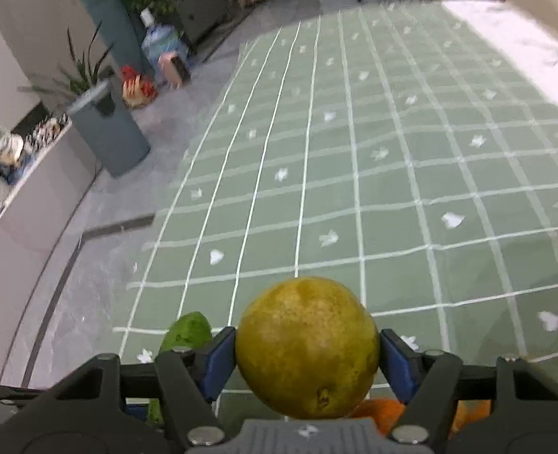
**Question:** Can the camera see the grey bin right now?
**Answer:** Yes.

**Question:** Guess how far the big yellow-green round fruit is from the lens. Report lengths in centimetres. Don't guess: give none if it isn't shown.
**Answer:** 11

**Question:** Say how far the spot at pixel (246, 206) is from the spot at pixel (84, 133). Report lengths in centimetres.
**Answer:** 137

